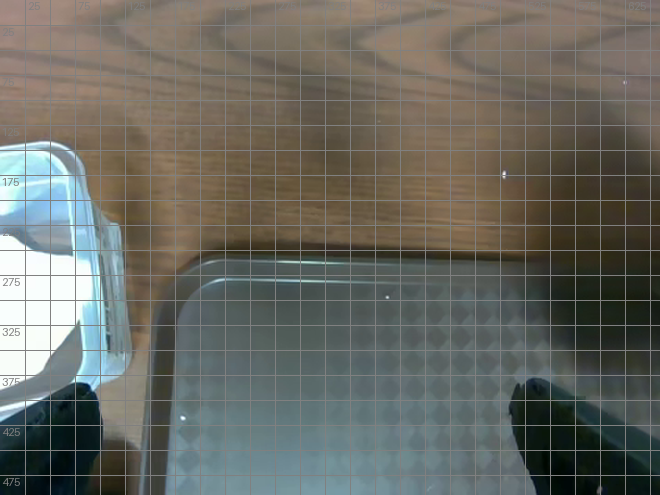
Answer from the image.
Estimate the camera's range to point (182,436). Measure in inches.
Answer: 11.1
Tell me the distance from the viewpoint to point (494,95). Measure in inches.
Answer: 15.2
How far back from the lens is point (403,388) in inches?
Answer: 12.2
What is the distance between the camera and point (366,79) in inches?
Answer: 14.7
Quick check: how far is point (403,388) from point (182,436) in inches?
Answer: 5.9
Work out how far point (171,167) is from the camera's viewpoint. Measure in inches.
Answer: 12.9
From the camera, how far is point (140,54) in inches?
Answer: 13.7
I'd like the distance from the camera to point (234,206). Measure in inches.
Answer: 12.9
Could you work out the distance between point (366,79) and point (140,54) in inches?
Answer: 7.2
